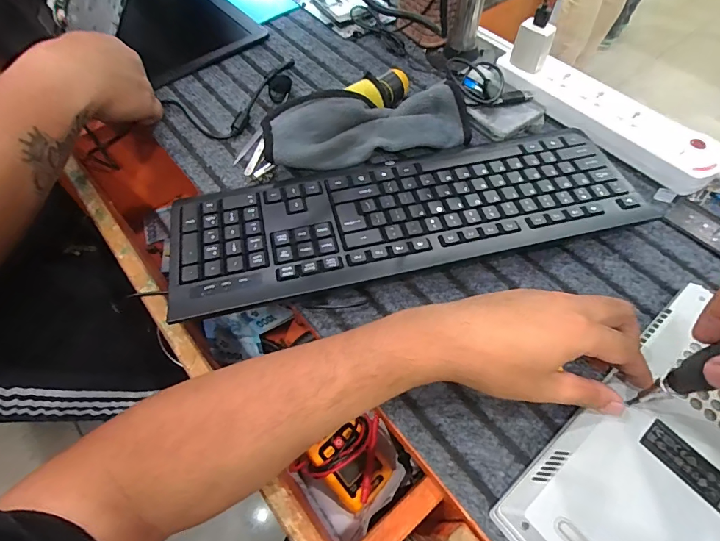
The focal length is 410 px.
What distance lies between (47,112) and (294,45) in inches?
13.50

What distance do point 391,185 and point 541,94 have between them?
22.8 cm

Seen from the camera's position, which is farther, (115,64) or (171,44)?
(171,44)

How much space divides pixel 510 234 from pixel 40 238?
1.626ft

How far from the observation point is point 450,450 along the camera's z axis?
0.300 meters

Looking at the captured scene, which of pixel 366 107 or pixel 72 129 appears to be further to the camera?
pixel 366 107

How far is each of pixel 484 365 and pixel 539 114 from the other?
0.347 meters

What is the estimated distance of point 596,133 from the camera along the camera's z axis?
452 mm

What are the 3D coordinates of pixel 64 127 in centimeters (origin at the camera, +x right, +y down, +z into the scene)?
(-25.5, -12.3, 35.2)

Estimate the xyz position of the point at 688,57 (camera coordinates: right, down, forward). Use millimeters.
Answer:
(1599, -1035, 1984)

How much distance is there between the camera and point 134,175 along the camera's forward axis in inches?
23.45

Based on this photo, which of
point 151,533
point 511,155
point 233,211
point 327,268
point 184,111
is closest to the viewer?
point 151,533

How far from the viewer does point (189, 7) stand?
3.714 ft

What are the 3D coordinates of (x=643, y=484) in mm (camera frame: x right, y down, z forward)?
(184, 138, 264)

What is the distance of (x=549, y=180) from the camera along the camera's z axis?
0.405 m

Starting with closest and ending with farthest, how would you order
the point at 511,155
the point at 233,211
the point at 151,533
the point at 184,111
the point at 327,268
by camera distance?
the point at 151,533
the point at 327,268
the point at 233,211
the point at 511,155
the point at 184,111

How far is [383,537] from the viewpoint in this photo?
0.955 feet

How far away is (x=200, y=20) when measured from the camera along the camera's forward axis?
1.182m

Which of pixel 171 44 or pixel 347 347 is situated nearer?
pixel 347 347

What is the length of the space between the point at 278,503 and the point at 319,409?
3.46 inches

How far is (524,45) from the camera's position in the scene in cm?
46.6

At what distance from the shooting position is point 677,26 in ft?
6.257

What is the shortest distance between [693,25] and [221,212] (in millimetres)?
2516
